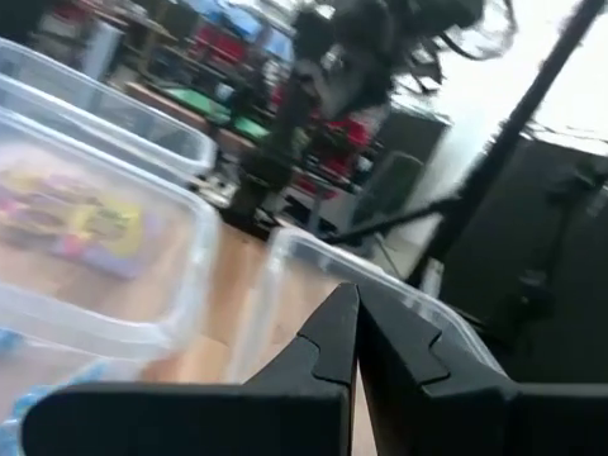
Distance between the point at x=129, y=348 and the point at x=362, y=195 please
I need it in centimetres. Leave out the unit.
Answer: 223.4
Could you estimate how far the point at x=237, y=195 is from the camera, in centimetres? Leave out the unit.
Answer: 75.6
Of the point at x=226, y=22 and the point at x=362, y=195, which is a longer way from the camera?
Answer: point at x=226, y=22
